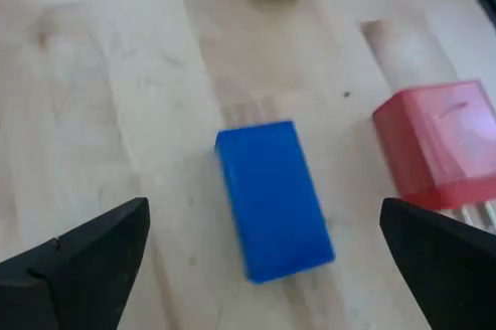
Query: Find the distance between the blue block at <286, 244> and the camera.
A. 18 centimetres
B. 30 centimetres
C. 49 centimetres
D. 11 centimetres
Result: D. 11 centimetres
Query: Should the gripper go up or down in the onboard camera view so it's aimed squarely at the blue block at <286, 244>?
A. up
B. down
Result: B. down
